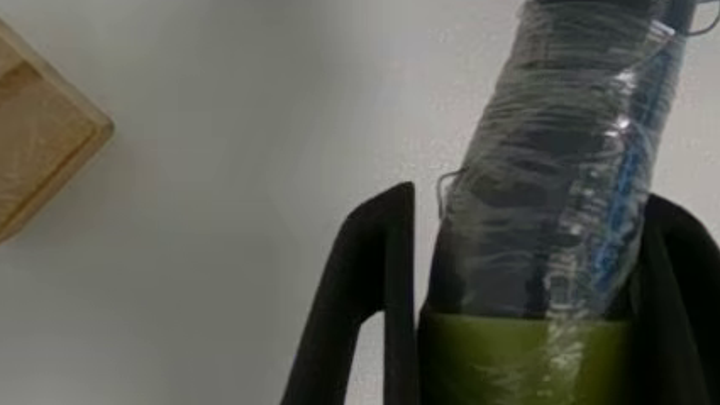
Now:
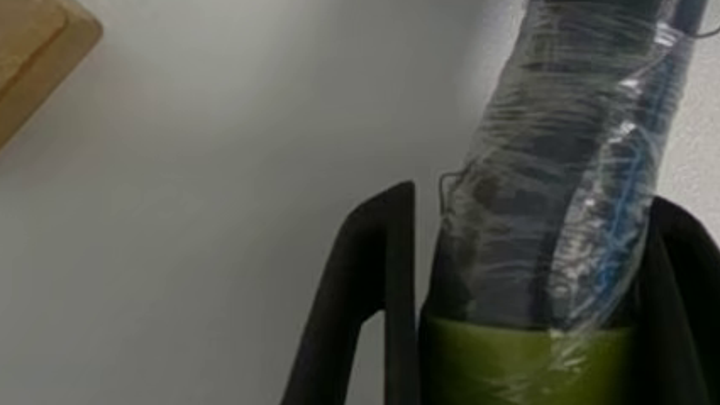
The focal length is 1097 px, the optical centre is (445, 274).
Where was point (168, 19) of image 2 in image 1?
[165, 121]
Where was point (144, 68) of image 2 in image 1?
[145, 158]
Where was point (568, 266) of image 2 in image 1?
moved
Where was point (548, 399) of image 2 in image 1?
moved
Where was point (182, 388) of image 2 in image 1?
out of view
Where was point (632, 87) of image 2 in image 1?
moved
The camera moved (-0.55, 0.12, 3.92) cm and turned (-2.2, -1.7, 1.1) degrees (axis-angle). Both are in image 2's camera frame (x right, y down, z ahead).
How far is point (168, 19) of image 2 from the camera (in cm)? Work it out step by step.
Match in image 1: (165, 121)
Lens distortion: small
Without the rotation = (165, 121) rotated by (2.2, 1.7, -1.1) degrees = (195, 84)
Parallax in y = 84 − 19 = 65 px
Pixels from centre = 84 − 274 = -190 px
Depth = (focal length × move down − pixels from centre × move ahead) / parallax = (1097 × 0.12 − (-190) × 3.92) / 65 = (131.64 − (-744.8)) / 65 = 876.44 / 65 = 13.5 cm
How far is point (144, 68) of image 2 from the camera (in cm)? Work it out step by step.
Match in image 1: (145, 158)
Lens distortion: small
Without the rotation = (145, 158) rotated by (2.2, 1.7, -1.1) degrees = (176, 122)
Parallax in y = 122 − 68 = 54 px
Pixels from centre = 122 − 274 = -152 px
Depth = (focal length × move down − pixels from centre × move ahead) / parallax = (1097 × 0.12 − (-152) × 3.92) / 54 = (131.64 − (-595.84)) / 54 = 727.48 / 54 = 13.5 cm
